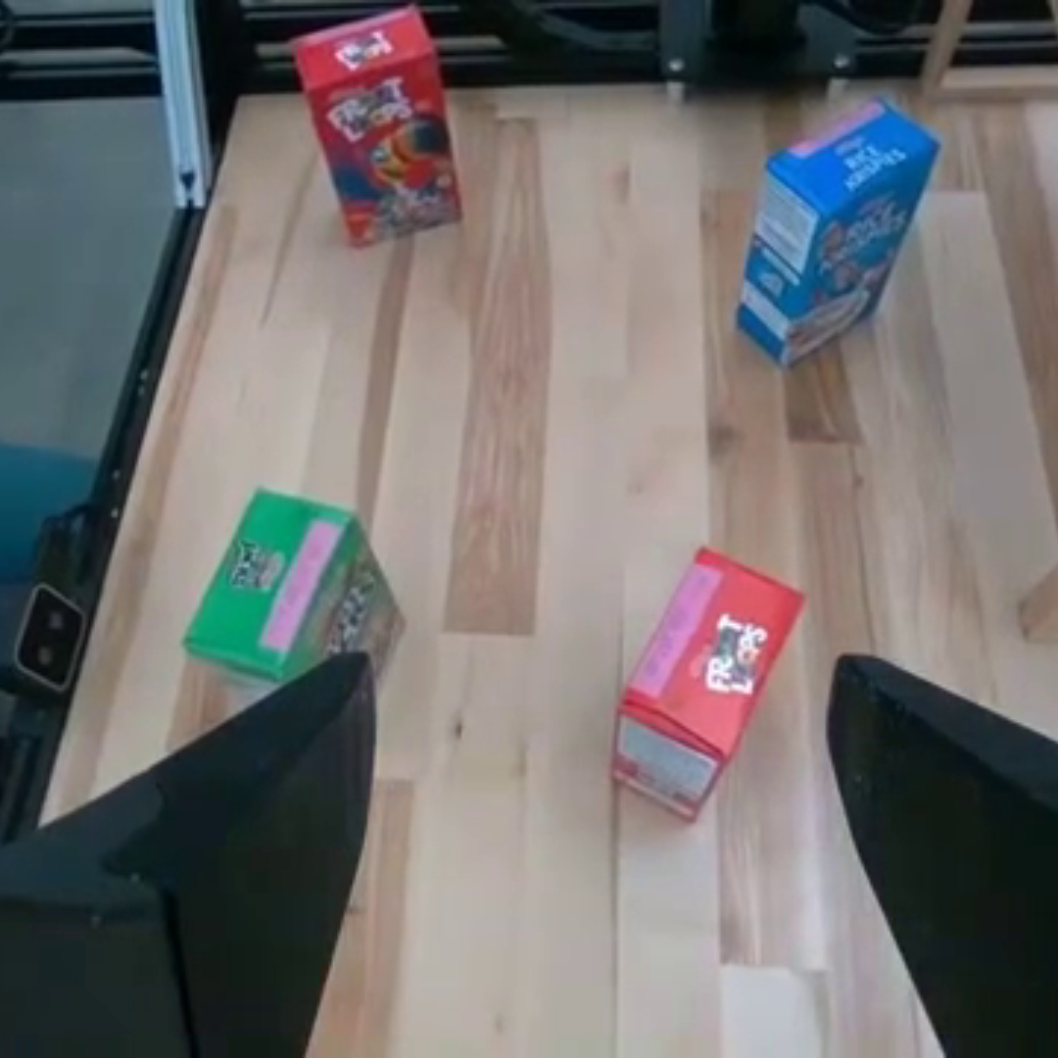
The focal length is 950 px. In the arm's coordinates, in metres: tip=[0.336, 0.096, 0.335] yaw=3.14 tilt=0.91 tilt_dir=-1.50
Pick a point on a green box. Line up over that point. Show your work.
Green box: pixel (295, 603)
Going straight down, the gripper lands at: (624, 992)
Gap right in the image ≈ -0.118 m
Gap up in the image ≈ 0.126 m
Image right, in the arm's axes = (cos(yaw), sin(yaw)) = (cos(3.14), sin(3.14)) = (-1.000, 0.002)
Image up, in the arm's axes = (-sin(yaw), cos(yaw)) = (-0.002, -1.000)
Move = gap right × image right + gap up × image up = -0.118 × (-1.000, 0.002) + 0.126 × (-0.002, -1.000) = (0.118, -0.126) m
Target = tip + move = (0.336, 0.096) + (0.118, -0.126) = (0.454, -0.030) m
Length of the move = √(0.118² + (-0.126)²) = 0.173 m
Lined up to begin with (within 0.02 m)? 0.173 ≥ 0.02, so no
